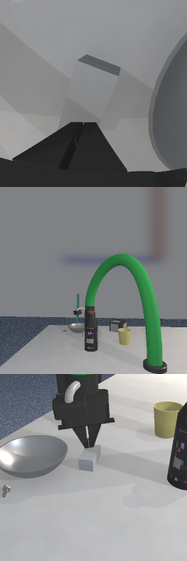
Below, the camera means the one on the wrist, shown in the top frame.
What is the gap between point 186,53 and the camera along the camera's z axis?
10.3 cm

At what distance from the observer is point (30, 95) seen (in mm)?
166

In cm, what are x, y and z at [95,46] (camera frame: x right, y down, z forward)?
(0.1, -3.8, 13.4)

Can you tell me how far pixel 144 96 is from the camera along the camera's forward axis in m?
0.142

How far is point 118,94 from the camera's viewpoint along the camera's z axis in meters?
0.146

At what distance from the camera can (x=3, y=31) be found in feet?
0.483

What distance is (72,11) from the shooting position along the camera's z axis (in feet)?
0.417

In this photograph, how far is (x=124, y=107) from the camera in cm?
14.9

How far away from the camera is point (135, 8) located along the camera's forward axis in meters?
0.116

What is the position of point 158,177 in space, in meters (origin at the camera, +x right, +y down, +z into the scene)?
(0.025, 0.035, 0.060)

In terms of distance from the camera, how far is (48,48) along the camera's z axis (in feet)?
0.470
